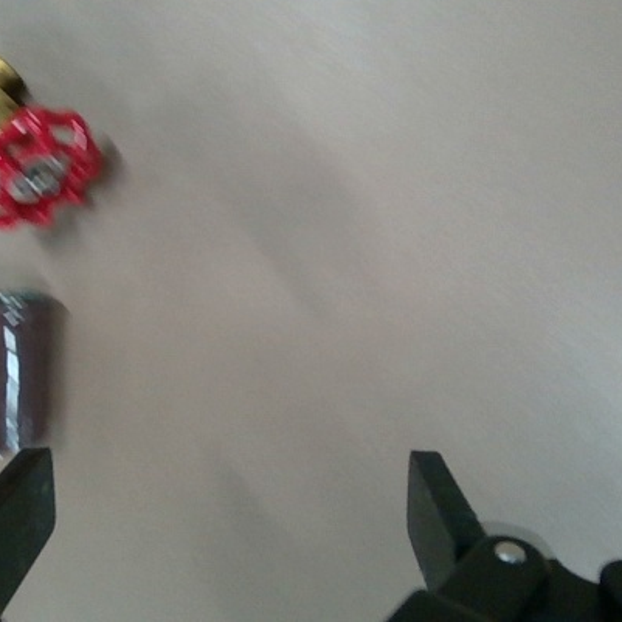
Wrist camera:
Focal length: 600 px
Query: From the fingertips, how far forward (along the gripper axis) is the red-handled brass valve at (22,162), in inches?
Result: Something like 2 in.
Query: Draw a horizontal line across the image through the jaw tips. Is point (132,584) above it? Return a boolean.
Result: False.
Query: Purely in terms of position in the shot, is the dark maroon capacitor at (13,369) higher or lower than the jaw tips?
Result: The dark maroon capacitor at (13,369) is higher in the shot.
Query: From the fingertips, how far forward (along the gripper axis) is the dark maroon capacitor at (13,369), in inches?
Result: Something like 3 in.
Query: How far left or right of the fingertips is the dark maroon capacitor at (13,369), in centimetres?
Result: My estimate is 9 cm to the left.
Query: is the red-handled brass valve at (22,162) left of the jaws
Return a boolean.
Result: True
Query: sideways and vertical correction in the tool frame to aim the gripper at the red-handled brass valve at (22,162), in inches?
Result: It's 3 in to the left and 4 in up.
